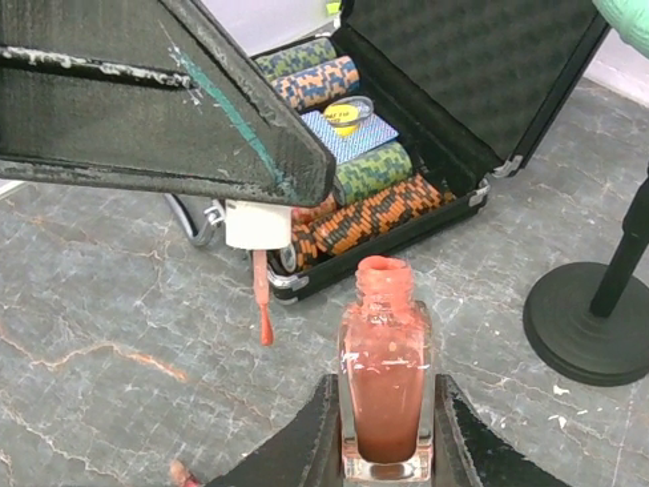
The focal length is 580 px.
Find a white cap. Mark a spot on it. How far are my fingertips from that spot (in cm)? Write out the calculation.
Where the fingertips would meet: at (391, 386), depth: about 15.0 cm
White cap: at (257, 222), depth: about 14.0 cm
Forward = object depth - fingertip depth = 14.0 - 15.0 = -1.0 cm
Right of the fingertips: about -3.3 cm
Down from the fingertips: about -4.1 cm
Straight-line distance = sqrt(forward^2 + right^2 + down^2) = sqrt((-1.0)^2 + (-3.3)^2 + (-4.1)^2) = 5.4 cm
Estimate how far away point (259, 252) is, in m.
0.15
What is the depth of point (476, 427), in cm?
10.7
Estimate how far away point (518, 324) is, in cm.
45.7
